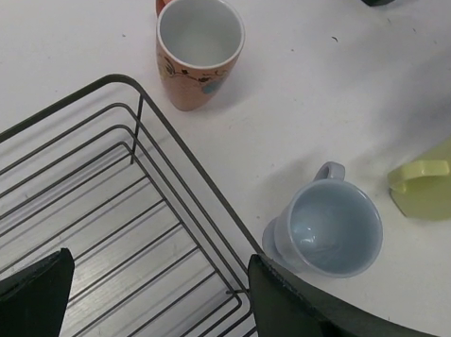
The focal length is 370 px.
<question>After rotating the photo 90 degrees clockwise, is the light blue mug at (x=327, y=233) lower or higher than the brown cup at (x=199, y=27)?</question>
<answer>lower</answer>
<question>If someone crossed the light blue mug at (x=327, y=233) over to the gripper's opposite side, would it move right or left as seen by the camera?</question>
<answer>left</answer>
<question>Passing an item from the spot of the brown cup at (x=199, y=27) to the spot of the pale yellow mug at (x=434, y=188), which image direction does it move: right or left?</question>
<answer>right</answer>
<question>Sweeping a ruler's edge bottom-to-top across the picture, which object does it meet first, the pale yellow mug at (x=434, y=188) or the brown cup at (x=199, y=27)?</question>
<answer>the pale yellow mug</answer>
<question>If the items were listed from top to bottom as they appear in the image, would the brown cup at (x=199, y=27) come before the pale yellow mug at (x=434, y=188)?</question>
<answer>yes</answer>
